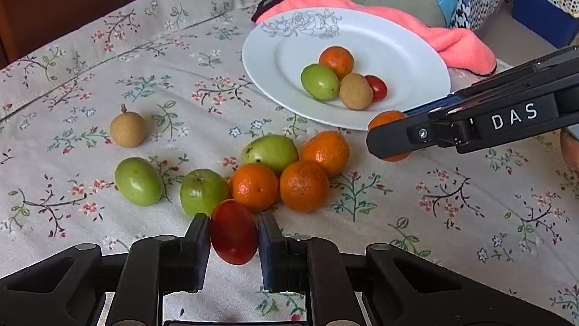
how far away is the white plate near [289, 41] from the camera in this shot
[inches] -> About 14.4 in.
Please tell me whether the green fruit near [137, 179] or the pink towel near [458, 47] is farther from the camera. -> The pink towel.
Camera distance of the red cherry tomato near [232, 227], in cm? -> About 14.0 cm.
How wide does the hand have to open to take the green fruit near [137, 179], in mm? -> About 26 mm.
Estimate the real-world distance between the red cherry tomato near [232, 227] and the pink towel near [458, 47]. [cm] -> About 35.2 cm.
